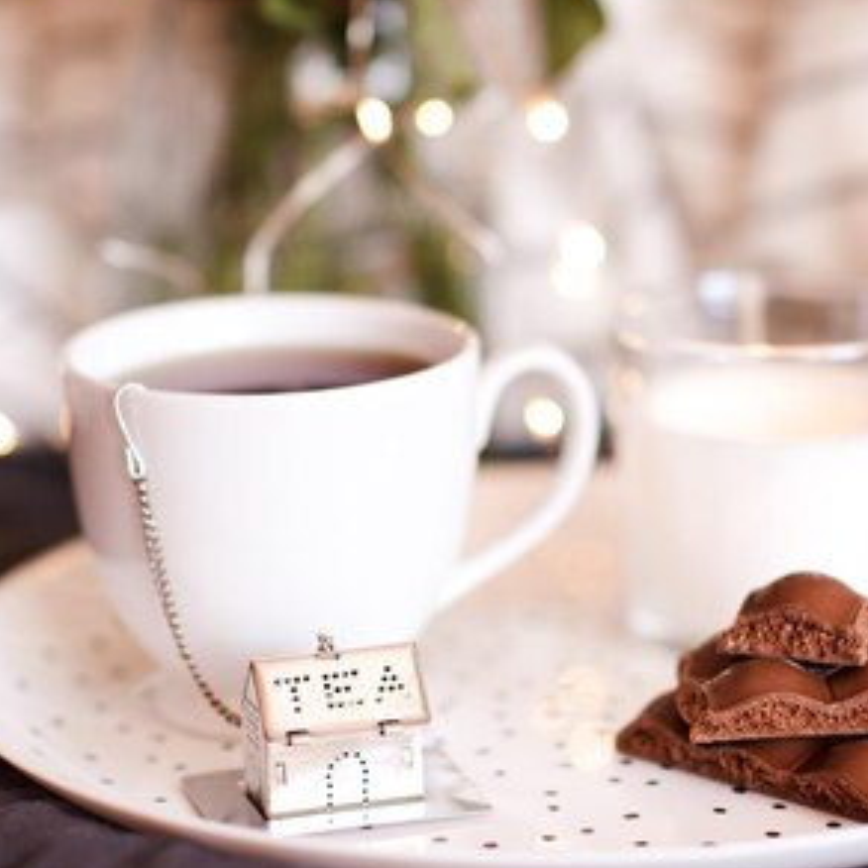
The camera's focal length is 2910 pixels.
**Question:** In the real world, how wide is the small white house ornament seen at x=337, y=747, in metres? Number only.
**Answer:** 0.04

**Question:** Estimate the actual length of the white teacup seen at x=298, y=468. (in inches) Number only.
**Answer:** 4

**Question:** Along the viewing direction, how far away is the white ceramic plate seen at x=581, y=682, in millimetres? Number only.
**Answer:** 652

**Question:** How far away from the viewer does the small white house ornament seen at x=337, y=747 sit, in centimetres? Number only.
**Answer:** 57

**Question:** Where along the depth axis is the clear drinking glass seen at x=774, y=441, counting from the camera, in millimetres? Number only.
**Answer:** 659

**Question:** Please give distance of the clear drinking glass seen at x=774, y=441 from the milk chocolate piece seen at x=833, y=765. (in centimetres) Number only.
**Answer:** 11

